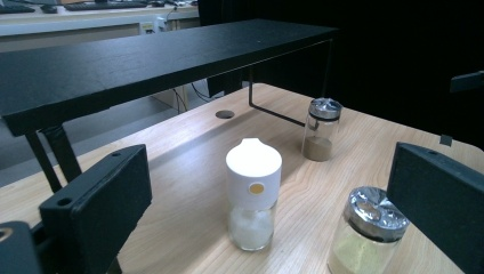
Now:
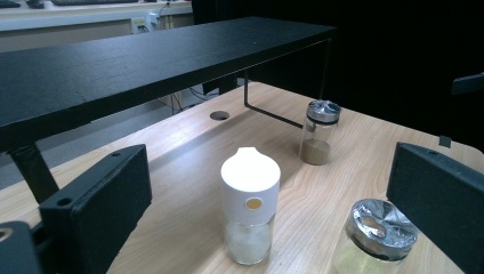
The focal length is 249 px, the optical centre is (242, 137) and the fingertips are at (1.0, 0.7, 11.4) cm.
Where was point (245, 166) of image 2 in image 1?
[249, 155]
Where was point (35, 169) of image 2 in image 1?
[62, 148]
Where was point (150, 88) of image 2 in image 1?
[162, 79]
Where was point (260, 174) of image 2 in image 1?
[263, 161]
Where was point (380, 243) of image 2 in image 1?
[375, 225]
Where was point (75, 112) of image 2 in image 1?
[98, 97]
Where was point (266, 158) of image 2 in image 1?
[269, 147]
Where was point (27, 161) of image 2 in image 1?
[55, 140]
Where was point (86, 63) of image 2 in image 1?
[103, 58]
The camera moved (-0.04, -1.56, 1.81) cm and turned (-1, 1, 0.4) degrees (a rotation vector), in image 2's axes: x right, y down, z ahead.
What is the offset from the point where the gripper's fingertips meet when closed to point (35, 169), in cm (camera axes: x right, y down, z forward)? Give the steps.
In image 1: (62, 148)
Lens distortion: small
Without the rotation = (62, 148) rotated by (1, -1, -0.4) degrees = (55, 145)
Disparity in y = 145 - 169 = -24 px
Pixels from centre = 145 - 137 = 8 px
Depth = (focal length * move down - pixels from centre * move ahead) / disparity = (249 * (-1.56) - 8 * 1.81) / (-24) = (-388.44 - 14.48) / (-24) = -402.92 / (-24) = 16.8 cm
Right of the camera = (x - centre x) * depth / focal length = (35 - 242) * 16.8 / 249 = -14.0 cm
Down from the camera = (y - centre y) * depth / focal length = (169 - 137) * 16.8 / 249 = 2.2 cm
Offset = (right, down, depth) - fingertips = (-14.0, 2.2, 16.8) - (1.0, 0.7, 11.4) = (-15.0, 1.5, 5.4) cm
Between the fingers? no
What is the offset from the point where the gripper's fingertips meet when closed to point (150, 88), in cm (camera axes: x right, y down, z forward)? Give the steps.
In image 1: (162, 79)
Lens distortion: small
Without the rotation = (162, 79) rotated by (1, -1, -0.4) degrees = (156, 75)
Disparity in y = 75 - 88 = -13 px
Pixels from centre = 75 - 137 = -62 px
Depth = (focal length * move down - pixels from centre * move ahead) / disparity = (249 * (-1.56) - (-62) * 1.81) / (-13) = (-388.44 - (-112.22)) / (-13) = -276.22 / (-13) = 21.2 cm
Right of the camera = (x - centre x) * depth / focal length = (150 - 242) * 21.2 / 249 = -7.8 cm
Down from the camera = (y - centre y) * depth / focal length = (88 - 137) * 21.2 / 249 = -4.2 cm
Offset = (right, down, depth) - fingertips = (-7.8, -4.2, 21.2) - (1.0, 0.7, 11.4) = (-8.8, -4.9, 9.8) cm
Between the fingers? no
